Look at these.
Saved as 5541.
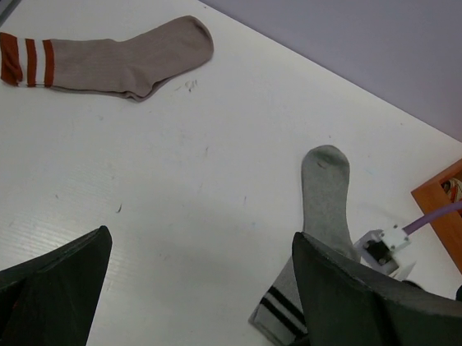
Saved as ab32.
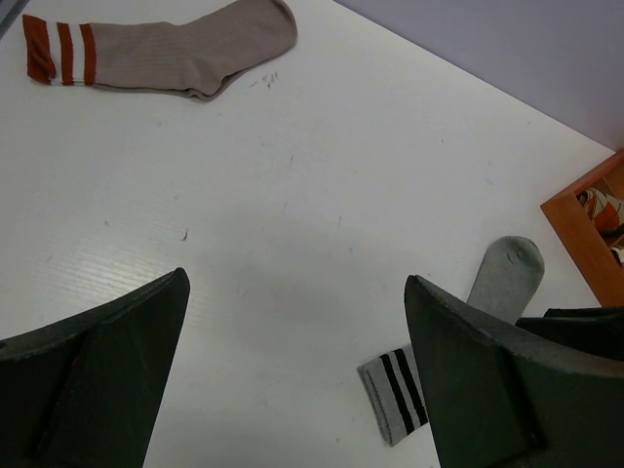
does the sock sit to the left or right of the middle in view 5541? Left
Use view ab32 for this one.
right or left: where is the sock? Left
